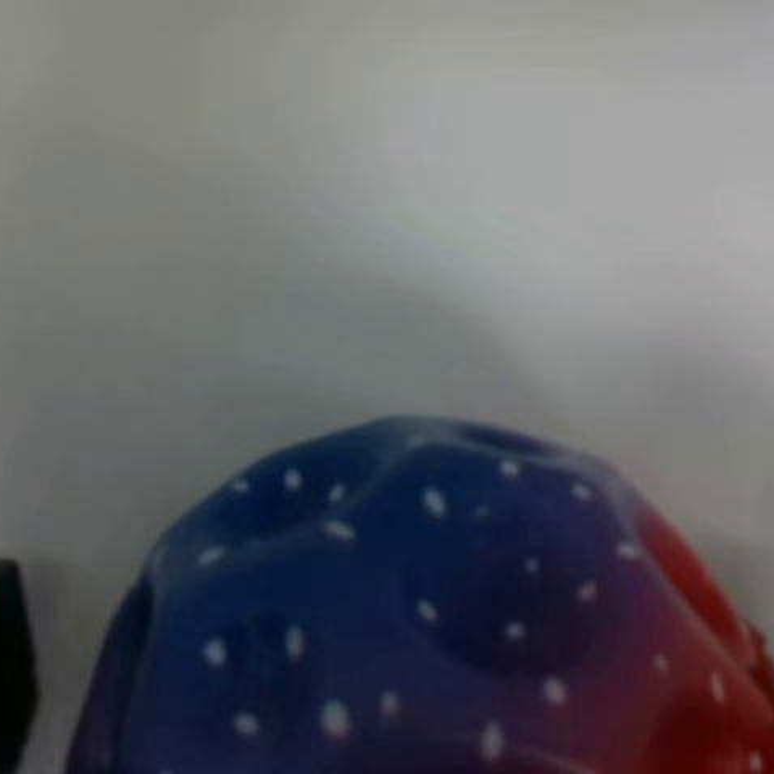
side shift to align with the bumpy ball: right by 0.002 metres
